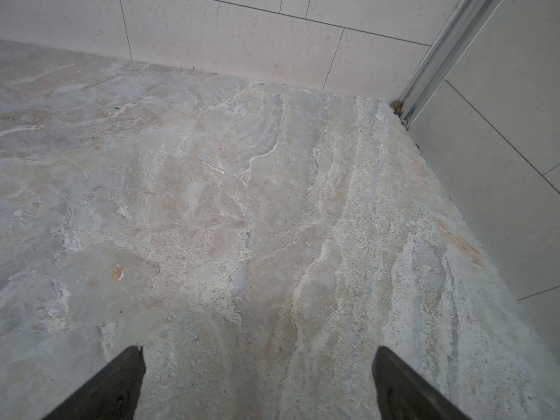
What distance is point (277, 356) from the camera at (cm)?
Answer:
Looks like 15.3 cm.
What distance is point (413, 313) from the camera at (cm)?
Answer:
Looks like 20.2 cm.
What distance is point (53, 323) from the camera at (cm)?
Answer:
Looks like 12.6 cm.
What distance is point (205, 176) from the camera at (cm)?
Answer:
Looks like 23.0 cm.
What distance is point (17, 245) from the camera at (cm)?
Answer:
Looks like 14.5 cm.
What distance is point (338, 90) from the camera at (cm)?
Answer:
Looks like 44.2 cm.
